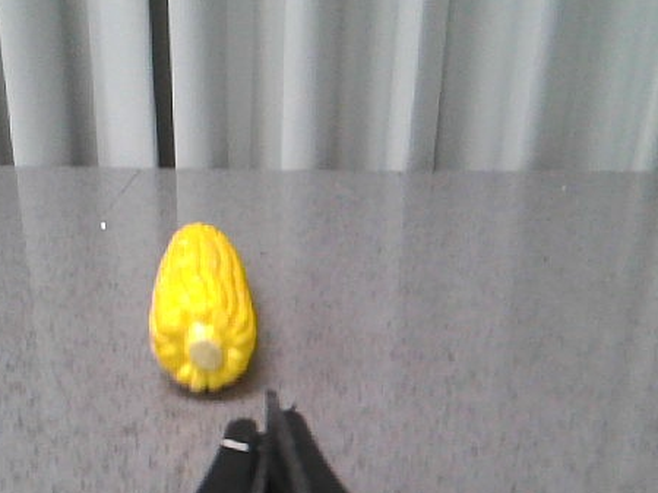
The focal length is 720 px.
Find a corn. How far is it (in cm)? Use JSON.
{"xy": [203, 321], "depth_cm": 32.0}
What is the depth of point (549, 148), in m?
0.752
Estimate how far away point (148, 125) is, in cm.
75.0
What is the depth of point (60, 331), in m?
0.396
